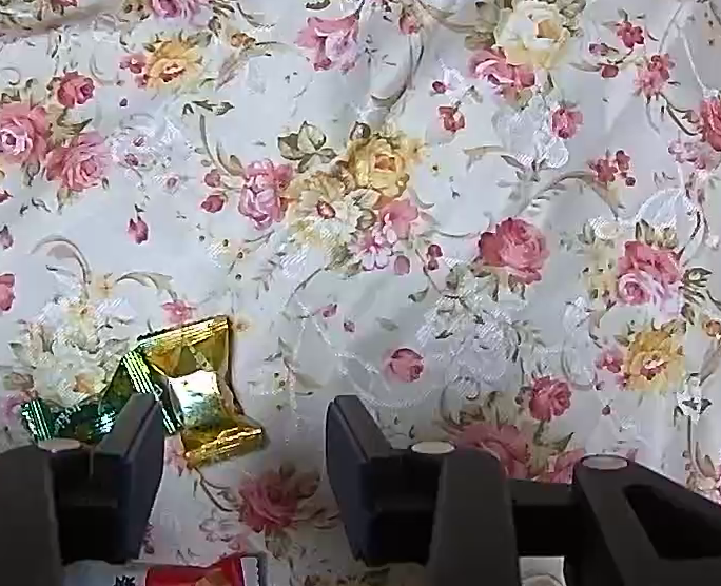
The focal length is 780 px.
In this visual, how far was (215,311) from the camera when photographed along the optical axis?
0.28 m

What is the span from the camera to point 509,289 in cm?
28.3

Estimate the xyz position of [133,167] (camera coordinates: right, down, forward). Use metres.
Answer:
(-0.087, -0.048, 0.290)

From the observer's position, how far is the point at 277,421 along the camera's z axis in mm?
276

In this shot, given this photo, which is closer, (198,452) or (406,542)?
(406,542)

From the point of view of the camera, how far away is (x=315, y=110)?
29.3cm

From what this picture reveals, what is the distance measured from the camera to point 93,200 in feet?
0.95

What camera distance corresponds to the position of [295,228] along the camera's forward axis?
11.28 inches

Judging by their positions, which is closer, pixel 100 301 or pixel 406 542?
pixel 406 542

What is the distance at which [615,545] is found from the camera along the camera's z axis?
0.245 ft

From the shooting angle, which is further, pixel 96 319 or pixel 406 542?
pixel 96 319

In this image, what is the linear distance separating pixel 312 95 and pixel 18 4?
0.13 meters

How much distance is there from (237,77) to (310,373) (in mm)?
118

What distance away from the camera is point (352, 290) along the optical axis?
281mm

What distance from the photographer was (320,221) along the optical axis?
288 mm

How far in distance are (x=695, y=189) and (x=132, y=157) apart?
0.725 feet

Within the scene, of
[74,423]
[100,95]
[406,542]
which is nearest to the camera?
[406,542]

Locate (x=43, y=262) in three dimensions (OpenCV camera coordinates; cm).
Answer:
(-12.2, -1.0, 28.6)

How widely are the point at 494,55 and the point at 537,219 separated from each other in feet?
0.22

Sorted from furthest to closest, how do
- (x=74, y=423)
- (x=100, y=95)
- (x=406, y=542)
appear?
1. (x=100, y=95)
2. (x=74, y=423)
3. (x=406, y=542)

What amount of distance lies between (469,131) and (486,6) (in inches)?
1.95

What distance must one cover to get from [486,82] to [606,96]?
48 millimetres

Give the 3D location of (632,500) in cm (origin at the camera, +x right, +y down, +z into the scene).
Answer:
(3.3, 2.5, 8.8)
